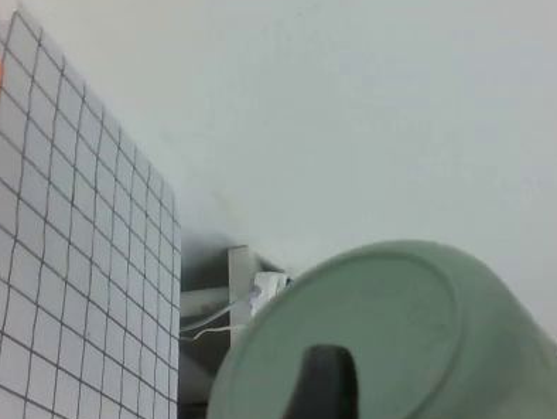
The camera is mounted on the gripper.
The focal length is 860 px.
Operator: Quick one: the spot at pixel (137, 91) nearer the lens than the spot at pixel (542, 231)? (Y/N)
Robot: Y.
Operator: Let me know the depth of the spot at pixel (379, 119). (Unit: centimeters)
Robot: 65.5 cm.
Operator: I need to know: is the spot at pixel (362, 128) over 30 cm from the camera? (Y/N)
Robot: Y.
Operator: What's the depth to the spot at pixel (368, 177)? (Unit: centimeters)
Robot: 71.1 cm.
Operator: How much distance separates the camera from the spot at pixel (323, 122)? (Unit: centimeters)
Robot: 65.5 cm.
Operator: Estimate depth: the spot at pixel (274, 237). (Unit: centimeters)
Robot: 77.5 cm.
